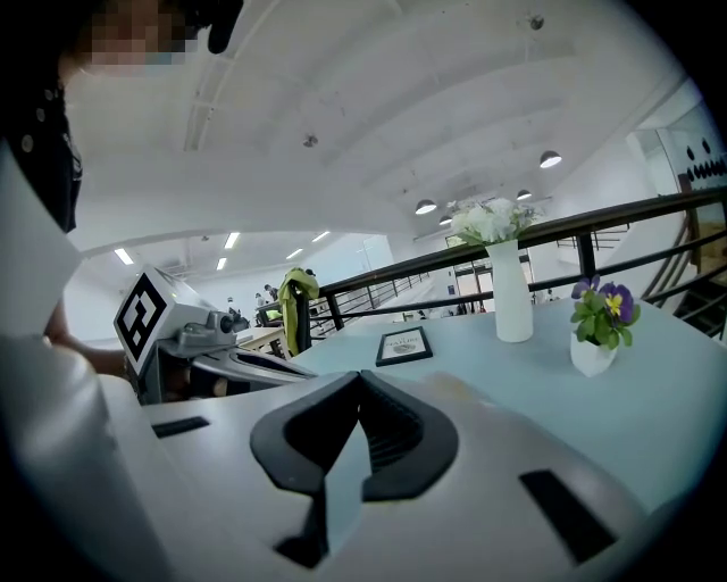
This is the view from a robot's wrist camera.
Pick the nearer of the spot at (x=459, y=150) and the spot at (x=303, y=276).
The spot at (x=303, y=276)

Pick the nearer of the spot at (x=471, y=164) and the spot at (x=210, y=229).
The spot at (x=210, y=229)

Pick the nearer of the spot at (x=259, y=197) and the spot at (x=212, y=346).
The spot at (x=212, y=346)

